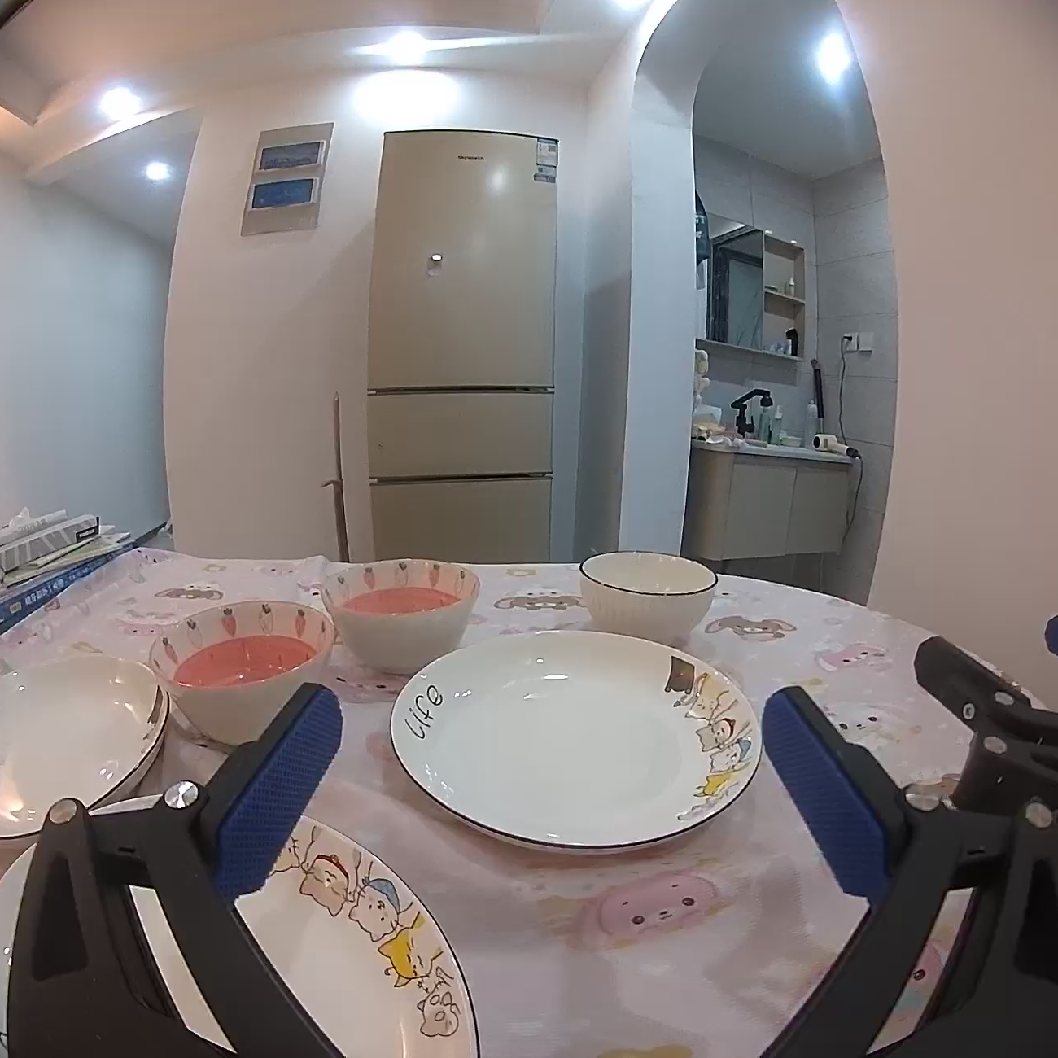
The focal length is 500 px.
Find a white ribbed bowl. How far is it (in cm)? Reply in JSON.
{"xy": [656, 596], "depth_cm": 36.2}
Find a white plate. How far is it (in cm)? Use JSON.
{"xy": [552, 740], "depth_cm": 27.6}
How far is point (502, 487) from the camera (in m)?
1.398
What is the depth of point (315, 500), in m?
1.699
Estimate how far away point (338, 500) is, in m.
1.507
